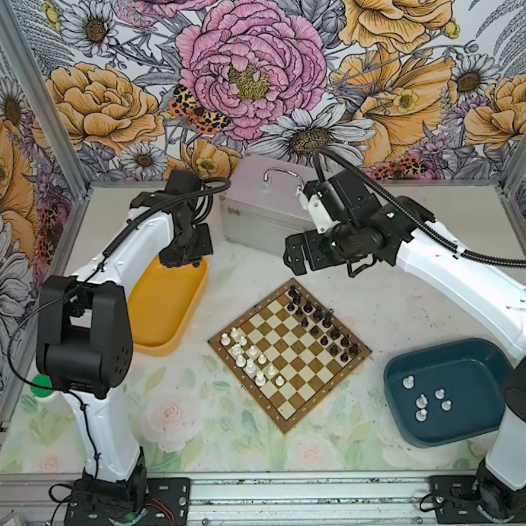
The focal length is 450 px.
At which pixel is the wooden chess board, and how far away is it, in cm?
(281, 353), 91.3 cm
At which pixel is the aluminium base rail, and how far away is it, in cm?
(376, 500), 76.9 cm
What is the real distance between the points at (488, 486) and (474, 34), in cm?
86.4
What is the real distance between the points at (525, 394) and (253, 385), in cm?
50.6
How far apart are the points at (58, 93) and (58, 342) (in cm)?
76.3
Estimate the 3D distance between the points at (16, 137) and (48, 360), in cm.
66.6
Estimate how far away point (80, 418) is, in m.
0.568
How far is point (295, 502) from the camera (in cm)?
76.8
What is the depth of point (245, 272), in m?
1.072
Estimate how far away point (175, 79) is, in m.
1.051
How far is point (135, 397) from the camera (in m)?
0.865
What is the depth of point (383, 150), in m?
1.204
